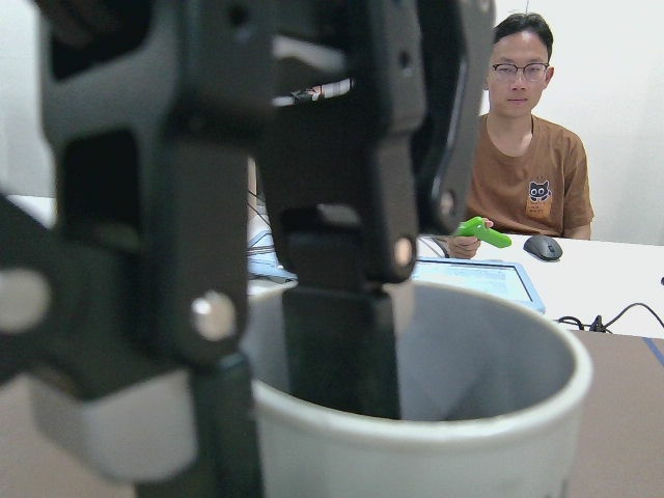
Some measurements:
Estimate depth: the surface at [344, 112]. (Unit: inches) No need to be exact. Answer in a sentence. The surface at [344, 112] appears at a camera distance of 4in.
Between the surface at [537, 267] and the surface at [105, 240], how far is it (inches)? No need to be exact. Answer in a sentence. A string stretched from the surface at [105, 240] to the surface at [537, 267] would measure 45in.
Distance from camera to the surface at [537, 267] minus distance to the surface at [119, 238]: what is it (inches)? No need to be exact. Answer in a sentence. The surface at [537, 267] sits deeper in the scene than the surface at [119, 238], by 41in.
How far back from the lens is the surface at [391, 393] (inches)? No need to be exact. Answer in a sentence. The surface at [391, 393] appears at a camera distance of 5in.
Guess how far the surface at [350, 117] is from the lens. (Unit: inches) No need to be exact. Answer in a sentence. Along the camera's viewing axis, the surface at [350, 117] is 4in out.
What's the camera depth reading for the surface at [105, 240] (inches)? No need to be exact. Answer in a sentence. The surface at [105, 240] is at a depth of 3in.
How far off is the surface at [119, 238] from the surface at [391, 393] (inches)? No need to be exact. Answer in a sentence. In the real scene, the surface at [391, 393] and the surface at [119, 238] are separated by 3in, point to point.
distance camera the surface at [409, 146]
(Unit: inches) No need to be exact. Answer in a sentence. The surface at [409, 146] appears at a camera distance of 5in.
